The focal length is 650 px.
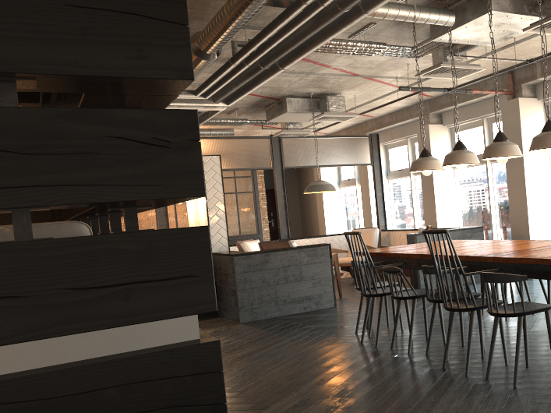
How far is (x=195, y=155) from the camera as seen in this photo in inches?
94.6

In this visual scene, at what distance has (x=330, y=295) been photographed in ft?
28.5

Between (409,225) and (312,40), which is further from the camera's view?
(409,225)

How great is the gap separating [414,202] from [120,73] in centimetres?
1135

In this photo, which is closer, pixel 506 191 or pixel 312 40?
pixel 312 40

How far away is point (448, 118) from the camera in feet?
37.9

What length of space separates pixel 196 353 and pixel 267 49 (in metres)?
4.36

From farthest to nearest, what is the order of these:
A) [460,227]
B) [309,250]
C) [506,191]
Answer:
[506,191] > [460,227] > [309,250]

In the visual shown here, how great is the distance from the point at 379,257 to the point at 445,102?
547 cm

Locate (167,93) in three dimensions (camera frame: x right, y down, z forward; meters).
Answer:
(-0.35, -0.40, 2.64)

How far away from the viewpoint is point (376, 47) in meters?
6.87

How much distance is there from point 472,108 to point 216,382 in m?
9.31

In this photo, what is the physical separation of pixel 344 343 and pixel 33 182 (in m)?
4.31

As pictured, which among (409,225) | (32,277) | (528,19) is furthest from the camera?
(409,225)

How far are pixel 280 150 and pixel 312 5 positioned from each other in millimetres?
7891

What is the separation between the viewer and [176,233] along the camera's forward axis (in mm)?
2376

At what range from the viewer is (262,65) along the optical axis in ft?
22.7

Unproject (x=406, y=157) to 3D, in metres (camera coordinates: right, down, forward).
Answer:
(2.58, -1.05, 13.64)

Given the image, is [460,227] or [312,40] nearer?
[312,40]

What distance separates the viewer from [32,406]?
88.7 inches

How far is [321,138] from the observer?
43.3ft

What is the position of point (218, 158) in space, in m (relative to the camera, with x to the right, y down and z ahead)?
(-0.69, -0.64, 9.57)

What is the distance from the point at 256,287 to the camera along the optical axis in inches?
332
